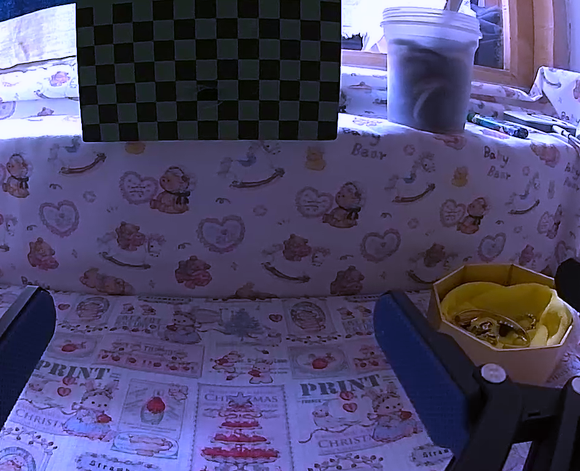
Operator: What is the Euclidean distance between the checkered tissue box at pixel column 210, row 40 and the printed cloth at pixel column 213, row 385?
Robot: Roughly 21.5 cm in a straight line.
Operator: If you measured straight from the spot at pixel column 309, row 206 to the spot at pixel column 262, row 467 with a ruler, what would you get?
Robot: Approximately 18.7 cm.
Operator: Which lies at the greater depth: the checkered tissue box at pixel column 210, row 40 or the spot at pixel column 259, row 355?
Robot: That's the spot at pixel column 259, row 355.
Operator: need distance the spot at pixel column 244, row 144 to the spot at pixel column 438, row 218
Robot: Around 18.0 cm.
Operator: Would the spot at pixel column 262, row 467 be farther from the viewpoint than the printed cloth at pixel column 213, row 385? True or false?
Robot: false
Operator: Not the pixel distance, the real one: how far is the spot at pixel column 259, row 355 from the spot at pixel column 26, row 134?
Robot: About 24.3 cm, straight-line.
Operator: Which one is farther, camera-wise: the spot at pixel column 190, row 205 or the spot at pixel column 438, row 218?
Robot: The spot at pixel column 438, row 218 is farther.
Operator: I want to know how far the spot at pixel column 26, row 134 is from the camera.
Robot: Approximately 23.2 cm.
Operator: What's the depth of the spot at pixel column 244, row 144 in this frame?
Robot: It's 26.0 cm away.
